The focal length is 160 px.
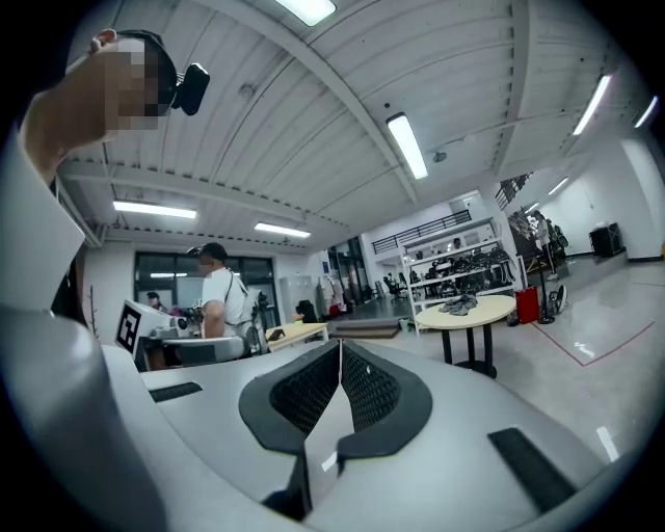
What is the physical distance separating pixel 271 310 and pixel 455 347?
14.797ft

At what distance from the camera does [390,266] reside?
26.783 ft

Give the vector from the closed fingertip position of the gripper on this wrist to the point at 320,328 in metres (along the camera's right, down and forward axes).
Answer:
(-0.254, 0.870, 2.065)

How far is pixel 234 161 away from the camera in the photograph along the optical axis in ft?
4.905

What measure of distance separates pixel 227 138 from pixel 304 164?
1015mm

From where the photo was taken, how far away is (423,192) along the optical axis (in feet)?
10.119

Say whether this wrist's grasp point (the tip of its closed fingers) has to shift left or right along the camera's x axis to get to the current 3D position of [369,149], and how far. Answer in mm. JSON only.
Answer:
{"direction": "right", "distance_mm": 420}

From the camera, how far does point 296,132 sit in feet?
4.495

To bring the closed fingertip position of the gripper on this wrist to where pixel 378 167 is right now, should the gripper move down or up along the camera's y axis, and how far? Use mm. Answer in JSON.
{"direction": "up", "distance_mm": 1589}

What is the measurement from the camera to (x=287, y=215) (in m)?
2.720

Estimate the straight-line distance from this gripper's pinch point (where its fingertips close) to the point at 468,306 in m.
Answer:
1.714

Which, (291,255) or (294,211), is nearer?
(294,211)

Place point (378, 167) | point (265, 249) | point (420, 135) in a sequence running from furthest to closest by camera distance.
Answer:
point (265, 249)
point (378, 167)
point (420, 135)

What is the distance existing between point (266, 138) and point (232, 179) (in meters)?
0.818

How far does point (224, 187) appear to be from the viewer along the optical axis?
1.829 meters

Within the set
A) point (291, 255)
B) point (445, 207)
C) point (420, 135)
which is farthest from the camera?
point (445, 207)

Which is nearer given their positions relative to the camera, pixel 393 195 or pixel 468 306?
pixel 468 306

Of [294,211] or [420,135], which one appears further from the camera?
[294,211]

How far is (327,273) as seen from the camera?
602.3cm

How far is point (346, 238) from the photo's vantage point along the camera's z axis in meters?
4.528

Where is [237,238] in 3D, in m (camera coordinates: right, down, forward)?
(-2.602, -0.697, 3.587)

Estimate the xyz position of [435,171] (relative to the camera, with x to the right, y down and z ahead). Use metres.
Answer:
(1.815, -1.747, 2.381)

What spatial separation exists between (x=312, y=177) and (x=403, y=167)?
148.5 cm

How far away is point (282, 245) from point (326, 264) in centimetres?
200.3

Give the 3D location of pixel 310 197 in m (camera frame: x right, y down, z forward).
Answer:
(-0.513, -1.226, 2.677)

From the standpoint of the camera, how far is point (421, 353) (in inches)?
79.25

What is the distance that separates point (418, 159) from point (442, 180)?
162.6cm
